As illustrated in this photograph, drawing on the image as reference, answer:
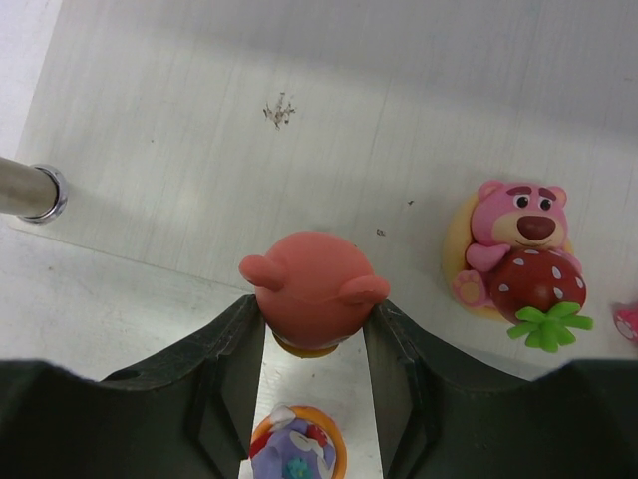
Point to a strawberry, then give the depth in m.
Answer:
[518,264], 0.139 m

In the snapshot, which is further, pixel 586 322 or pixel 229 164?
pixel 229 164

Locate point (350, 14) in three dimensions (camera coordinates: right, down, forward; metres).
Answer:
(0.017, -0.113, 0.197)

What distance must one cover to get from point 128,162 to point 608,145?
23.6 cm

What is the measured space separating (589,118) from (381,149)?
102 mm

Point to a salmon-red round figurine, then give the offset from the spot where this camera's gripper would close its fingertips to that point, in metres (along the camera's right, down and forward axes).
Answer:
(315, 283), offset (0.002, -0.005, -0.032)

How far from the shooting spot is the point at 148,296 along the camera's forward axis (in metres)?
0.257

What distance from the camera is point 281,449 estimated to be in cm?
18.0

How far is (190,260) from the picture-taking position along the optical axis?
192mm

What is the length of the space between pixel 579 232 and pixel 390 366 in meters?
0.138

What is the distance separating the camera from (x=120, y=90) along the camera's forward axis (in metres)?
0.200

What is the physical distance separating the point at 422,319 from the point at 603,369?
157mm

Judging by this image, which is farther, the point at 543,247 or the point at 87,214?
the point at 87,214

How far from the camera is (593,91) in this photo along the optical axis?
0.618 ft

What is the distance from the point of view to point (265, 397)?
24.8 centimetres

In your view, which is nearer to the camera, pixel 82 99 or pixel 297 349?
pixel 297 349

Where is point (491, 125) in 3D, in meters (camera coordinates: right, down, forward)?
(0.085, -0.055, 0.190)

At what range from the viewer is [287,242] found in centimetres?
12.5

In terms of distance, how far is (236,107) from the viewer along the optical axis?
19.7 centimetres
